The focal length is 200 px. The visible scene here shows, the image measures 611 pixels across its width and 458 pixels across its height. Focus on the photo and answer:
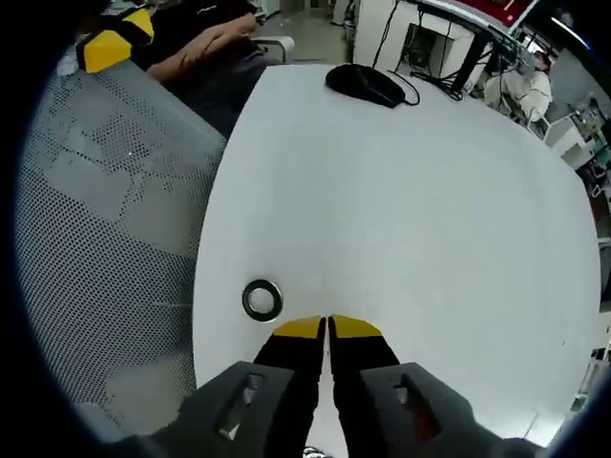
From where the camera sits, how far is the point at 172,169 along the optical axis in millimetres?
168

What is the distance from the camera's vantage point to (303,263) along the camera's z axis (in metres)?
0.170

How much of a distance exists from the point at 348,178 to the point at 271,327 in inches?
6.18

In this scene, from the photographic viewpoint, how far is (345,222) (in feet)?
0.593

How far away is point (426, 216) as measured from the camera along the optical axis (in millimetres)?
181

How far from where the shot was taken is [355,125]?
0.717ft

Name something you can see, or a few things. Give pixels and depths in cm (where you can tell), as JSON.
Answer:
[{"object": "washer", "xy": [262, 299], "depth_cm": 16.1}, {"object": "grey mesh chair", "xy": [106, 191]}]

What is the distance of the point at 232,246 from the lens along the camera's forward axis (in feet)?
0.577

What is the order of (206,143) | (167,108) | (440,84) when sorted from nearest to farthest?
(167,108), (206,143), (440,84)

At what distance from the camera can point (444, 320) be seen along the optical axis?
149 millimetres

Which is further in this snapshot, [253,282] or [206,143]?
[206,143]

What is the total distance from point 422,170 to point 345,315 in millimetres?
172

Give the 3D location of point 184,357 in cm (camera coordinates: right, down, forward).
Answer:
(-15.9, 15.5, 16.2)

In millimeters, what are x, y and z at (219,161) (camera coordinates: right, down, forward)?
(-124, -83, 222)

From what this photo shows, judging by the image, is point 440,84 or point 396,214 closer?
point 396,214

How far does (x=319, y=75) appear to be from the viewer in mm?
259

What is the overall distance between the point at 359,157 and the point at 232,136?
6.19 inches

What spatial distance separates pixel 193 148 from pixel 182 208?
0.070 m
